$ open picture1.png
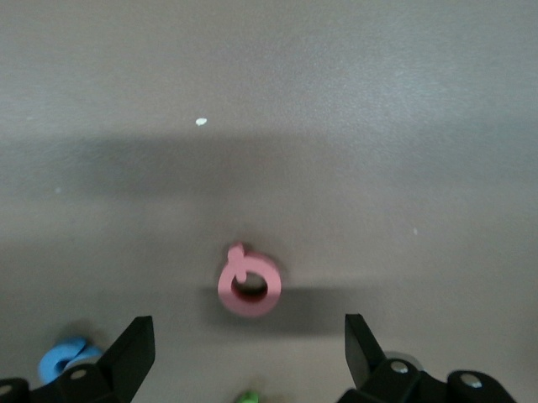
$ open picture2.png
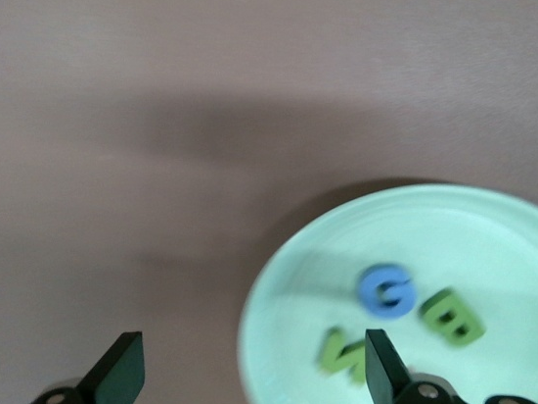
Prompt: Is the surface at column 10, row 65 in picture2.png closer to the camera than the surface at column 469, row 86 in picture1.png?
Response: no

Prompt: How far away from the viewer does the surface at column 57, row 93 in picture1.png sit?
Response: 15.5 cm

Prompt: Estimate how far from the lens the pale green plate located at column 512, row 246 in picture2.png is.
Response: 19.7 cm

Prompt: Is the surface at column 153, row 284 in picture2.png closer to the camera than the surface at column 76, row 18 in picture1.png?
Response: no

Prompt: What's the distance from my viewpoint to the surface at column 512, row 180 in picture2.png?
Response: 19.3 cm

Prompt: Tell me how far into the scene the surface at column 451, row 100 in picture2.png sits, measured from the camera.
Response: 18.9 cm

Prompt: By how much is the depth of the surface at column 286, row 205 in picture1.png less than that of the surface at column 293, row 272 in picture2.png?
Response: 5.5 cm

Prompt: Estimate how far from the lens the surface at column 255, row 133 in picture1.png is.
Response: 15.7 cm

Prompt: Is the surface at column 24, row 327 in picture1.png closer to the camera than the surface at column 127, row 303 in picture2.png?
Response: yes

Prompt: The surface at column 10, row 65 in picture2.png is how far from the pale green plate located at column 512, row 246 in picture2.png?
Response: 30.6 cm

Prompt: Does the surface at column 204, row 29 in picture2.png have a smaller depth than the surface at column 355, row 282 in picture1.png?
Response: no

